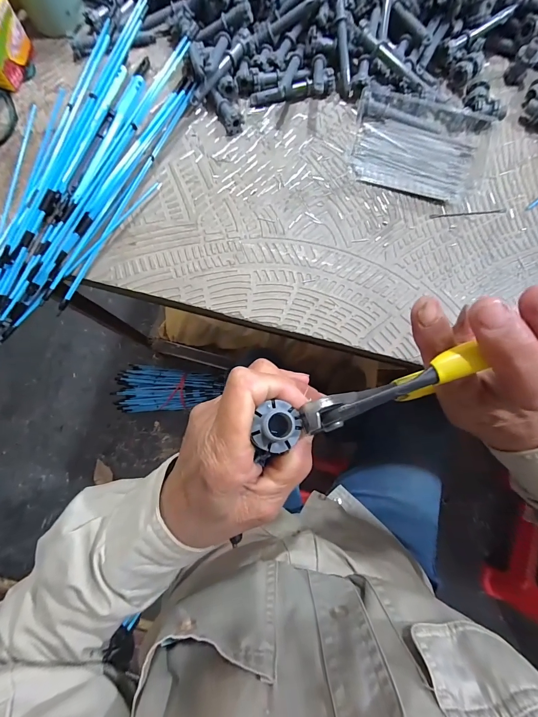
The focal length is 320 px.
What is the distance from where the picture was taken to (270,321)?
0.324 m

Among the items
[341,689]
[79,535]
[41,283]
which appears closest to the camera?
[341,689]

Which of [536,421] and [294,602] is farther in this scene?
[294,602]

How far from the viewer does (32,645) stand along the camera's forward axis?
0.669 ft

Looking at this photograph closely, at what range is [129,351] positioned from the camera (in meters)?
1.061

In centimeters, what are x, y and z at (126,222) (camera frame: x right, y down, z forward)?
(-15.1, -14.4, 34.0)

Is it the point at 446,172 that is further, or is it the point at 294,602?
the point at 446,172

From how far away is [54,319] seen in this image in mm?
1051

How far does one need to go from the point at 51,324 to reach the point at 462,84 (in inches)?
46.50

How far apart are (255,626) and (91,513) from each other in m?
0.135

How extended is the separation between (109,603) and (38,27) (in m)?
0.591

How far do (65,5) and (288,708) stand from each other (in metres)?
0.657

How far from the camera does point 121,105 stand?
0.318m

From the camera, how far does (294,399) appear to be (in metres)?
0.159

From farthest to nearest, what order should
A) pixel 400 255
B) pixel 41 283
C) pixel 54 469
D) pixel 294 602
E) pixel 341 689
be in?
1. pixel 54 469
2. pixel 400 255
3. pixel 41 283
4. pixel 294 602
5. pixel 341 689

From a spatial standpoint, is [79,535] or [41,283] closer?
[79,535]

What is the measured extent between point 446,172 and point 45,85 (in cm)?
46.6

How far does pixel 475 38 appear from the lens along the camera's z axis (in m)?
0.361

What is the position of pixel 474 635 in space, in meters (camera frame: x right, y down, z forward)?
(0.132, 0.178, 0.206)

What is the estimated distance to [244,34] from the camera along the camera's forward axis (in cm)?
34.7

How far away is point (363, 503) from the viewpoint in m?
0.481

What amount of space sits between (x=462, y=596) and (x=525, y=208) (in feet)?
3.585

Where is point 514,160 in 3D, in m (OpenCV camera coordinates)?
(0.276, -0.224, 0.362)
